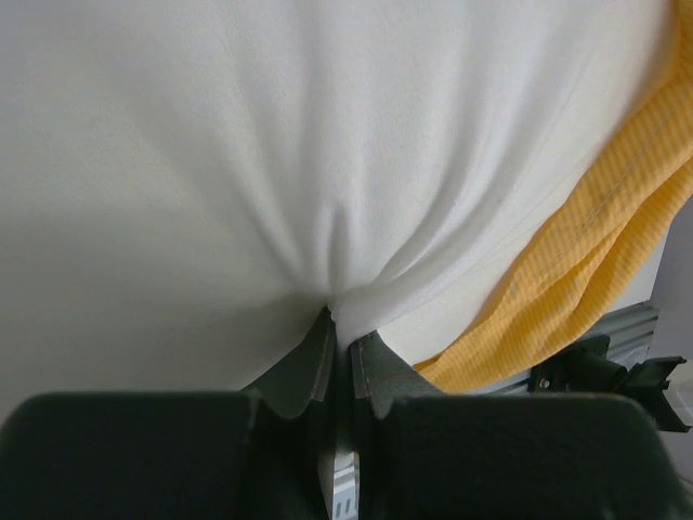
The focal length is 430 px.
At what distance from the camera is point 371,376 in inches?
3.35

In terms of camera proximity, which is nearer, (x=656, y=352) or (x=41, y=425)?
(x=41, y=425)

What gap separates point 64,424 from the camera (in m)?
0.032

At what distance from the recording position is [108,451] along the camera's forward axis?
31mm

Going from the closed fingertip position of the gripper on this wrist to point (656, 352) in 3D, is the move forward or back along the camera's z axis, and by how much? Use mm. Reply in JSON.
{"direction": "forward", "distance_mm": 655}

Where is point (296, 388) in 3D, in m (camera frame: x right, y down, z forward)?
(-0.008, 0.022, 0.079)

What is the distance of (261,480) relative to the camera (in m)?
0.042

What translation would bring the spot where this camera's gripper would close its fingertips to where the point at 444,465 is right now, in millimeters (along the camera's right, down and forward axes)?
(9, -3, -120)

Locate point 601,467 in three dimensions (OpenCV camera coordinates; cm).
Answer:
(1.8, 1.4, 2.9)

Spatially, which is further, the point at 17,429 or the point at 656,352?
the point at 656,352

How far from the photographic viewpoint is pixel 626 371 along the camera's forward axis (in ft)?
1.830

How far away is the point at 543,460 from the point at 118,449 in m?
0.031

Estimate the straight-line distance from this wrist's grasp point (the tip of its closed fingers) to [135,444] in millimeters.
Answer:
119

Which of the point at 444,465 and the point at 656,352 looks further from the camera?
the point at 656,352

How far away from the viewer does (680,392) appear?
489 mm

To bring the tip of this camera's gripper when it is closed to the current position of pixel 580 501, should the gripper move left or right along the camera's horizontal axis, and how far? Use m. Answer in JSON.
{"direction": "right", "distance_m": 0.018}

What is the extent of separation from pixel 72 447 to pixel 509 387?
57.0cm

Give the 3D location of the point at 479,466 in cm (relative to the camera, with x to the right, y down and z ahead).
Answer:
(1.0, 1.4, 3.0)

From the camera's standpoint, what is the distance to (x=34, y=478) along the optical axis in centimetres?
3.0

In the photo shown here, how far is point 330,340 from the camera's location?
0.111m

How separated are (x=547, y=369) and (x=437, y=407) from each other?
23.65 inches

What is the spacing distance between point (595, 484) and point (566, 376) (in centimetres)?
61.9

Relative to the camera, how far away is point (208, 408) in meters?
0.033

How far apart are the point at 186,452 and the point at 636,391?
2.074 ft
